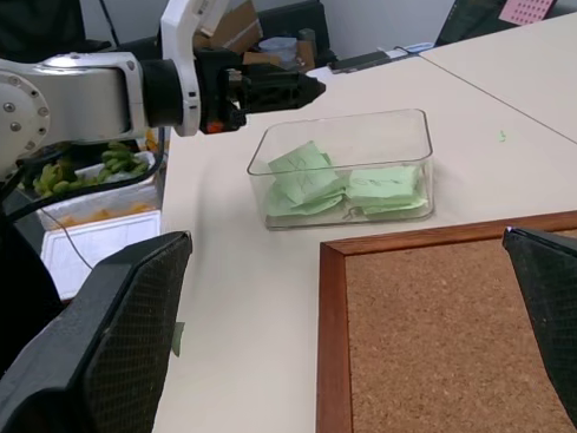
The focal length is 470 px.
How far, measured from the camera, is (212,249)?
37.9 centimetres

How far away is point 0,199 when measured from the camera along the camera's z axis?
1.012 feet

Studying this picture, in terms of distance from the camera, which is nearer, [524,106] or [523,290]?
[523,290]

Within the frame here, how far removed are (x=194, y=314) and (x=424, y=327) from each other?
15.3 centimetres

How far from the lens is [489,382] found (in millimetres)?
224

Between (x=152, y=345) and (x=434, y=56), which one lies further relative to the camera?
(x=434, y=56)

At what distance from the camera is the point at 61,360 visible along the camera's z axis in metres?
0.060

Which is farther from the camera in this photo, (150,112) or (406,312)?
(150,112)

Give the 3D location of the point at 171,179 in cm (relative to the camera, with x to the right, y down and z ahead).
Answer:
(-12.6, -4.0, 50.8)

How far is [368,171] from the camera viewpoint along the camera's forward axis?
38.6 centimetres

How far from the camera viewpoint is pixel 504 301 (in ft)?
0.863

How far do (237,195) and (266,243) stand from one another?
0.297 feet

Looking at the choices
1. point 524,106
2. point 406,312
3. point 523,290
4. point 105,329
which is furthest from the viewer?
point 524,106

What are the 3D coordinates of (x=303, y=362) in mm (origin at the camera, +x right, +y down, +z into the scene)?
(9, 83, 267)

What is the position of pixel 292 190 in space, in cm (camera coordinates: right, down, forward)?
(0.3, -2.2, 39.8)

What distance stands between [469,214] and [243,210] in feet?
0.625

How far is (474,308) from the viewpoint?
263 millimetres

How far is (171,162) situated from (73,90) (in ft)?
0.802

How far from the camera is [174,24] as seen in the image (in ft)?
1.075

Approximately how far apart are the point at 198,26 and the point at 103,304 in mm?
310

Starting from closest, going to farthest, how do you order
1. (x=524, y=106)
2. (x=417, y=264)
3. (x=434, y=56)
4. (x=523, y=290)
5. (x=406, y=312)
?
(x=523, y=290) → (x=406, y=312) → (x=417, y=264) → (x=524, y=106) → (x=434, y=56)

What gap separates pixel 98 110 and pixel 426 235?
242 millimetres

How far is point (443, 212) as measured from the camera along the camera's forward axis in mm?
359
